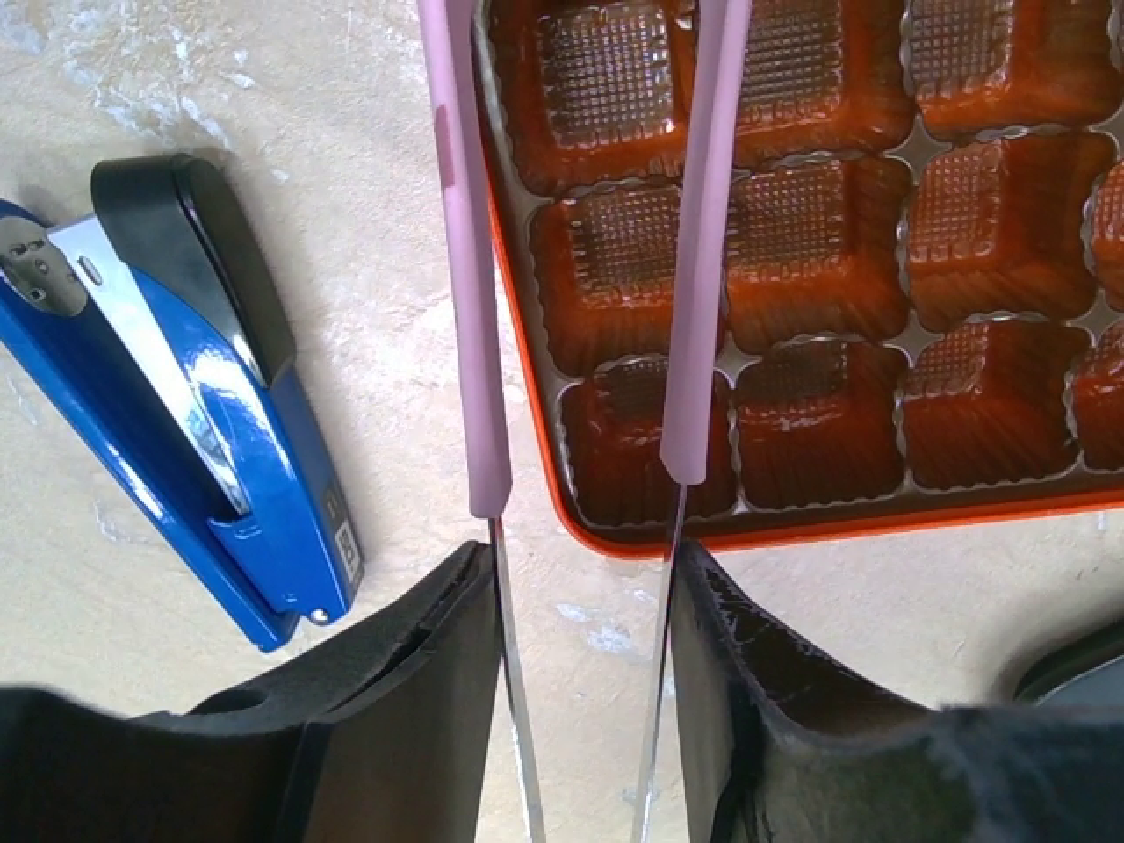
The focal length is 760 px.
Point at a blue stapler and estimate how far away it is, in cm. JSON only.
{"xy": [125, 299], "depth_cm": 20.1}
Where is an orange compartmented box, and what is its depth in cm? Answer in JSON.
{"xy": [1045, 194], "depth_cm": 18.5}
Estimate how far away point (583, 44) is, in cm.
18.9
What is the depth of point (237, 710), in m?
0.067
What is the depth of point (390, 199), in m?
0.212
